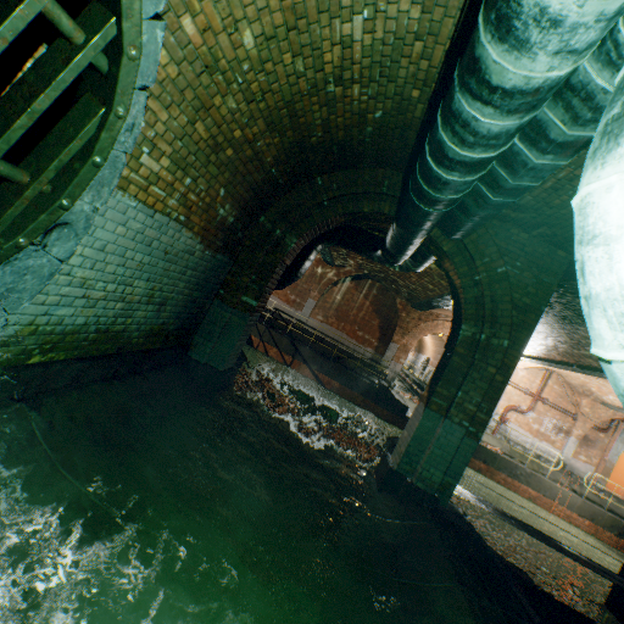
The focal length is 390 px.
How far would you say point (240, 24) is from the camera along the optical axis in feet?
9.38

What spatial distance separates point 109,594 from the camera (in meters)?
2.68

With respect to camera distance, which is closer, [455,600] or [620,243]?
[620,243]

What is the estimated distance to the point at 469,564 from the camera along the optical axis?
182 inches

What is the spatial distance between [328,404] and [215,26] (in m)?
17.6

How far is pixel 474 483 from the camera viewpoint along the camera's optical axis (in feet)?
60.0

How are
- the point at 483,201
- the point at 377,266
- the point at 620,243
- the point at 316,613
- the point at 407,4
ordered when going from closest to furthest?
the point at 620,243
the point at 407,4
the point at 316,613
the point at 483,201
the point at 377,266

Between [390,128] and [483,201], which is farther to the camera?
[390,128]

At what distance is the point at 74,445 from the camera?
11.3 ft

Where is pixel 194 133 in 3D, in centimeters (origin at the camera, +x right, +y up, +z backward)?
(-110, 168, -357)

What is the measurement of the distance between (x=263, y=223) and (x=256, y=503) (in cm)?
406

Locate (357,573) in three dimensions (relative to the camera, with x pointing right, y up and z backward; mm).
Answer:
(453, -2554, -4007)

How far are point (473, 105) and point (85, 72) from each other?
7.45 feet

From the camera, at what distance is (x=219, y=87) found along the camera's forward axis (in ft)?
10.9

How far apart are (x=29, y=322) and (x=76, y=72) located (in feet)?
6.95

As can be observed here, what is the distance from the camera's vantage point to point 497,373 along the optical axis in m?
6.09

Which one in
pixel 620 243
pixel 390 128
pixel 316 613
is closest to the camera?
pixel 620 243

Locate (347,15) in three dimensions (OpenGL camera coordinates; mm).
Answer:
(296, 2452, -3055)

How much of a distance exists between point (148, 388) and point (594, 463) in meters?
23.0

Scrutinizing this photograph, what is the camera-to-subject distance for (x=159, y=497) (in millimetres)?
3595

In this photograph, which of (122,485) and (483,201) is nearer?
(122,485)

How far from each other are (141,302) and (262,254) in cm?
238

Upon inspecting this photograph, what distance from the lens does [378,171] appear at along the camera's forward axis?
20.4 feet
